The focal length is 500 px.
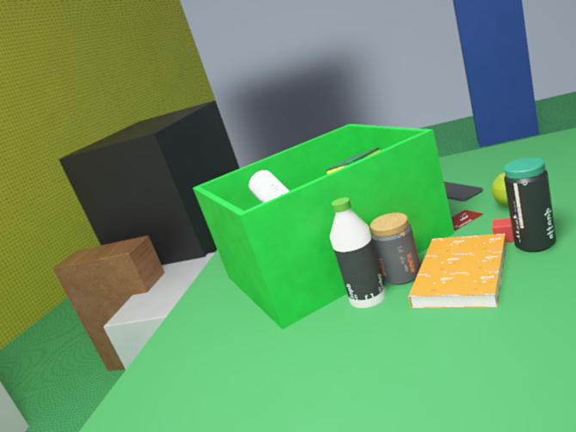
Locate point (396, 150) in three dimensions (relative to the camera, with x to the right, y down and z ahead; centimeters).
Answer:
(19.6, -11.8, 89.1)

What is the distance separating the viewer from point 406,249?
2.783 feet

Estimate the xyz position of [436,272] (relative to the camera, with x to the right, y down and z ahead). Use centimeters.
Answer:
(25.3, 9.5, 83.4)

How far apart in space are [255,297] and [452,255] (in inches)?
14.81

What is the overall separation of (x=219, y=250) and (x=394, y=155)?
1.420 feet

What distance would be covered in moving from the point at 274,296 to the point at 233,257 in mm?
170

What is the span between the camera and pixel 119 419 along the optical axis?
2.560ft

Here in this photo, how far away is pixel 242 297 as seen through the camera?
1.02 metres

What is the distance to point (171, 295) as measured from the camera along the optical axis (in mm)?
2304

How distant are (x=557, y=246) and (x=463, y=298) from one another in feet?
0.72

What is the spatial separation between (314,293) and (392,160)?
27.6 cm

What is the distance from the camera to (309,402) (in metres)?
0.68

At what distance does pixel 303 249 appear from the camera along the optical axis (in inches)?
33.51

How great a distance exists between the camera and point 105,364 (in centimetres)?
267.5

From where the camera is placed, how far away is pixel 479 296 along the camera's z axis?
29.14 inches

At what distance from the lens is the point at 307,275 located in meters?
0.86

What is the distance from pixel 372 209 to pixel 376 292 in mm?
152

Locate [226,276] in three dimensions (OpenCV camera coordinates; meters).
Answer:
(-0.138, 0.137, 1.143)
